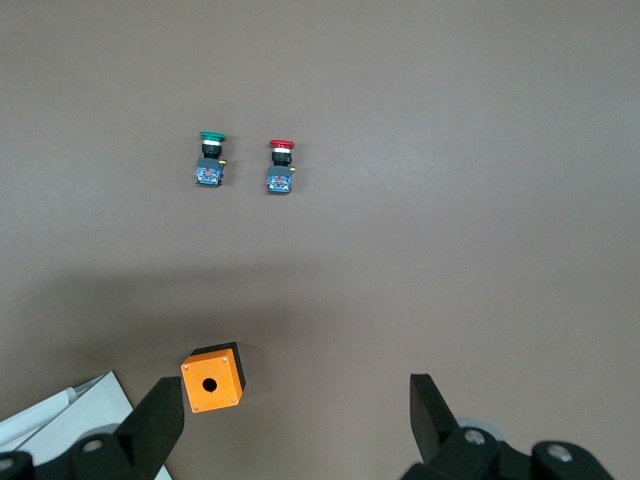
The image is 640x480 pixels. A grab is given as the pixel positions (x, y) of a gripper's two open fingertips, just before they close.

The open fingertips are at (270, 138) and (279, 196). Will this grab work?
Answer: Yes

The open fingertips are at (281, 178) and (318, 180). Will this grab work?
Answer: No

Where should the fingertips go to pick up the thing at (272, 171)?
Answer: [[263, 165], [300, 168]]

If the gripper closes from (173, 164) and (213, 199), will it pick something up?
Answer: No

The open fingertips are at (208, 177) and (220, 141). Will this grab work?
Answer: No

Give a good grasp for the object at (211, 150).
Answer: [[195, 157], [233, 162]]

